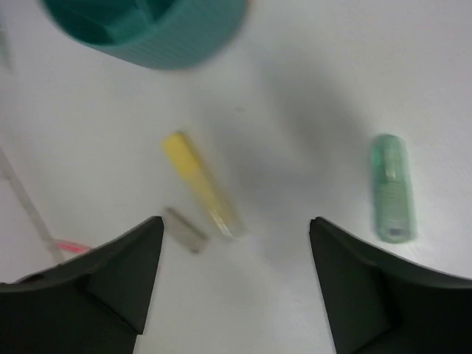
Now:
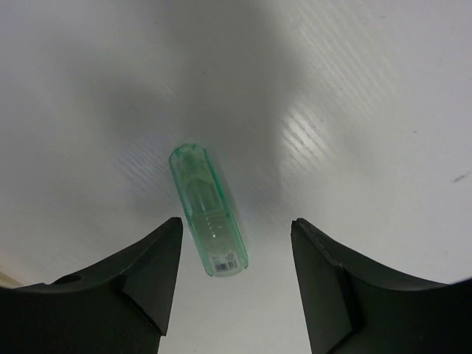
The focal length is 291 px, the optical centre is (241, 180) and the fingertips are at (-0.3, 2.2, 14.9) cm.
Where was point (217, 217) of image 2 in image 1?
[396, 189]
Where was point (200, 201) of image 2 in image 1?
[386, 175]
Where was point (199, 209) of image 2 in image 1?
[383, 181]
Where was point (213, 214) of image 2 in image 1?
[394, 186]
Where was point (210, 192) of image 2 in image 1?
[395, 168]
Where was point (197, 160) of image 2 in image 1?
[389, 145]
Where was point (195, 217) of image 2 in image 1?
[378, 186]
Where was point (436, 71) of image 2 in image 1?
out of view
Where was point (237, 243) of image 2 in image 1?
[410, 214]
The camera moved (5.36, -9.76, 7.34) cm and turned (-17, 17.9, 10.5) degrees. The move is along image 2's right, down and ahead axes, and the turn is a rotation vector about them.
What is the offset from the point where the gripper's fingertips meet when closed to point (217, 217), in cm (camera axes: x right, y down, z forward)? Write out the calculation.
Match in image 1: (396, 189)
Lens distortion: small
Without the rotation = (396, 189) rotated by (17, -17.9, -10.5) degrees = (289, 85)
Shift in y = 85 − 217 = -132 px
Pixels from centre = 85 − 180 = -95 px
Depth = (focal length × move down − pixels from centre × move ahead) / shift = (291 × (-9.76) − (-95) × 7.34) / (-132) = (-2840.16 − (-697.3)) / (-132) = -2142.86 / (-132) = 16.2 cm
Right of the camera = (x − centre x) × depth / focal length = (217 − 241) × 16.2 / 291 = -1.3 cm
Down from the camera = (y − centre y) × depth / focal length = (217 − 180) × 16.2 / 291 = 2.1 cm
Offset = (right, down, depth) − fingertips = (-1.3, 2.1, 16.2) − (-0.3, 2.2, 14.9) = (-1.0, -0.1, 1.3) cm
Between the fingers? maybe
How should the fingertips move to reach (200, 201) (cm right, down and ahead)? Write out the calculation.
Match in image 1: (386, 175)
Lens distortion: small
Without the rotation = (386, 175) rotated by (17, -17.9, -10.5) degrees = (279, 72)
Shift in y = 72 − 201 = -129 px
Pixels from centre = 72 − 180 = -108 px
Depth = (focal length × move down − pixels from centre × move ahead) / shift = (291 × (-9.76) − (-108) × 7.34) / (-129) = (-2840.16 − (-792.72)) / (-129) = -2047.44 / (-129) = 15.9 cm
Right of the camera = (x − centre x) × depth / focal length = (200 − 241) × 15.9 / 291 = -2.2 cm
Down from the camera = (y − centre y) × depth / focal length = (201 − 180) × 15.9 / 291 = 1.1 cm
Offset = (right, down, depth) − fingertips = (-2.2, 1.1, 15.9) − (-0.3, 2.2, 14.9) = (-1.9, -1.1, 1.0) cm
Between the fingers? maybe
